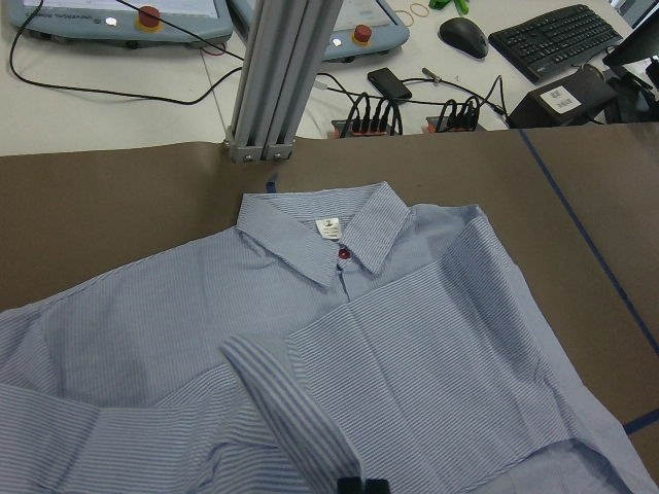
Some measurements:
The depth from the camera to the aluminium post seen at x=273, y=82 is 42.2 cm.
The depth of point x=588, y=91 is 88.9 cm.
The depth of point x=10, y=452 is 31.9 cm.
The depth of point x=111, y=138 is 60.3 cm.
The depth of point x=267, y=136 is 48.1 cm.
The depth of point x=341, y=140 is 56.9 cm.
